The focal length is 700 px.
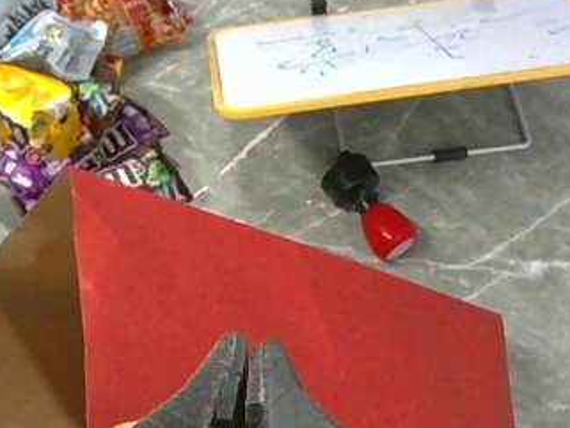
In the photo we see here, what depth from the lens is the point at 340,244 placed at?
20.80 inches

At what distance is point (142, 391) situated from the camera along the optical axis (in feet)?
0.677

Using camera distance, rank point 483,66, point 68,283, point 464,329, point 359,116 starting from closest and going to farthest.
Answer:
1. point 68,283
2. point 464,329
3. point 483,66
4. point 359,116

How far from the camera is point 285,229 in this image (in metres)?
0.533

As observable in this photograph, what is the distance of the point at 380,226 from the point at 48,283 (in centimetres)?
24.9

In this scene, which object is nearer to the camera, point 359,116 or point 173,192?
point 173,192

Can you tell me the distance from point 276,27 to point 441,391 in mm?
361

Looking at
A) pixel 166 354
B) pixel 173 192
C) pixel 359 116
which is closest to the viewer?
pixel 166 354

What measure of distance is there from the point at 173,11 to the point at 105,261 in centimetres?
41.7

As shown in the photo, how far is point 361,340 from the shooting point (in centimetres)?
30.1

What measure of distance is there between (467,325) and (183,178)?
27.0cm

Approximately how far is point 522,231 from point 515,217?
1.3 centimetres

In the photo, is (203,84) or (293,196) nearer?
(293,196)

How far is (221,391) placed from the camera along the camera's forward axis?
0.352 ft

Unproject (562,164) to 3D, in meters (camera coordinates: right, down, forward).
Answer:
(0.220, -0.039, 0.559)

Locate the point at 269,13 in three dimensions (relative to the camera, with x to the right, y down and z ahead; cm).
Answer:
(-1.4, -17.9, 64.0)

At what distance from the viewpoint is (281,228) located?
0.535 m

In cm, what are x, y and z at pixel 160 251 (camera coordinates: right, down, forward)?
(-4.5, 1.4, 25.2)

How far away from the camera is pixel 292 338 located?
0.882 feet

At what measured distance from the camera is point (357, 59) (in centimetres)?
48.1

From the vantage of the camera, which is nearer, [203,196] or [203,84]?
[203,196]

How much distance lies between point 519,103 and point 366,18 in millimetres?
145

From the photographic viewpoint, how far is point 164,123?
582mm
